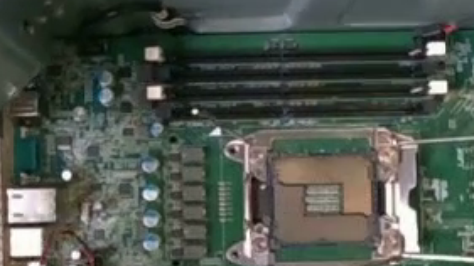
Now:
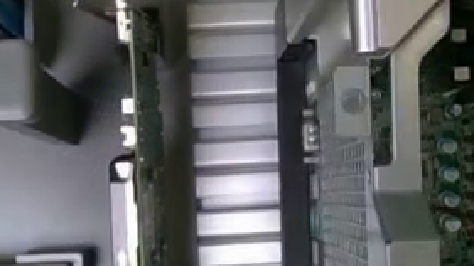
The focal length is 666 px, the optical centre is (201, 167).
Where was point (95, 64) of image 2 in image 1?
out of view
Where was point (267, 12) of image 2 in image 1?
out of view
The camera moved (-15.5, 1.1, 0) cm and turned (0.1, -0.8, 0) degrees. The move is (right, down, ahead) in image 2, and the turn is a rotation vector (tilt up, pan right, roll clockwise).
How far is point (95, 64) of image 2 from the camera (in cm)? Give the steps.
In image 1: out of view, so can't triangulate
Depth by eye ≈ 37.6 cm
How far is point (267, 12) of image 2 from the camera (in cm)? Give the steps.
In image 1: out of view, so can't triangulate
Depth by eye ≈ 38.3 cm
